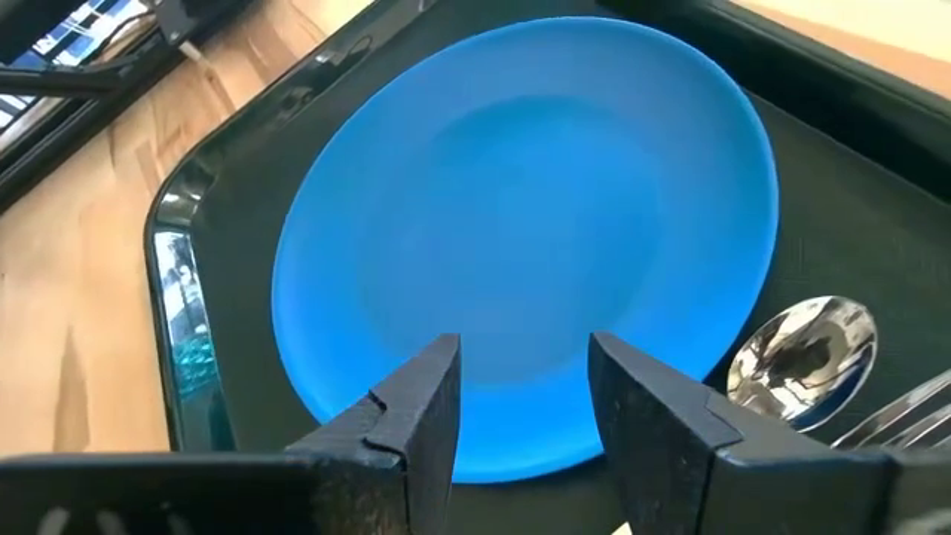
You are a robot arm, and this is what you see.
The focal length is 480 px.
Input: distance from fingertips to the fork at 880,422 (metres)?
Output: Approx. 0.134 m.
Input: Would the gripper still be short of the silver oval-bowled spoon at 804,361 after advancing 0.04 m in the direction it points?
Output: Yes.
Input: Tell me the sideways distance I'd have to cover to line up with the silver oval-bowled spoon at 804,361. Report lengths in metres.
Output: Right by 0.104 m.
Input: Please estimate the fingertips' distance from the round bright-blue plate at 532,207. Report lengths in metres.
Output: Approx. 0.145 m.
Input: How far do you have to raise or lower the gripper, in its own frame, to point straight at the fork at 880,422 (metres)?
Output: Down by 0.048 m.
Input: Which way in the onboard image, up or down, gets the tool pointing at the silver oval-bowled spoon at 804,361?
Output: Down.
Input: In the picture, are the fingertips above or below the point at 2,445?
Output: Above.
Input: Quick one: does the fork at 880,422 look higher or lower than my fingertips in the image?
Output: Lower.
